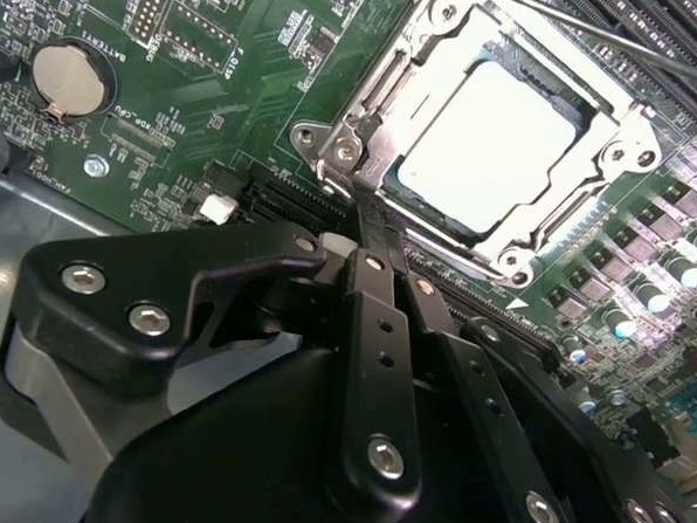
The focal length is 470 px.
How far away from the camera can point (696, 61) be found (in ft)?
0.438

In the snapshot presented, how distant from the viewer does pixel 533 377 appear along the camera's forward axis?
0.108 m

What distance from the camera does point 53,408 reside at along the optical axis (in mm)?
68

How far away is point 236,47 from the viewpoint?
0.131 m

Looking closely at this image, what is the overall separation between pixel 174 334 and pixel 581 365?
0.181 meters

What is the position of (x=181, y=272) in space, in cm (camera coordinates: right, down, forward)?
(-3.0, 0.2, 8.2)

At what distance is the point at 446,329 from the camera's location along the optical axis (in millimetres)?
111

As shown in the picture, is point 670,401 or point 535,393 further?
point 670,401

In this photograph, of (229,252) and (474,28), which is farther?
(474,28)

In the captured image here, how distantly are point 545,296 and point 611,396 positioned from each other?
67 millimetres

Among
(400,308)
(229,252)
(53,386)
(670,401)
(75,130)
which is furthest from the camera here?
(670,401)

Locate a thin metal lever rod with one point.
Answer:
(595, 32)

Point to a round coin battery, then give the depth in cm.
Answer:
[71,78], 12.9 cm

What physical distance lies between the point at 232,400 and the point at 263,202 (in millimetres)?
95

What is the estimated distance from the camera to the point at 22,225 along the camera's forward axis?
13.9cm

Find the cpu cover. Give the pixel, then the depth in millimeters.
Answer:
(601,125), 138 millimeters

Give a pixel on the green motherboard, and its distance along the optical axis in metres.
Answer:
(221, 84), 0.136 metres

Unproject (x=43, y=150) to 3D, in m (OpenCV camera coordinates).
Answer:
(-0.099, -0.036, 0.146)

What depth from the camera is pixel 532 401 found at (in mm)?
101

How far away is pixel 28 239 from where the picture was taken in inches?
5.38

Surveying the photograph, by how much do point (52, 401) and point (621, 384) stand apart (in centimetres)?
21.5
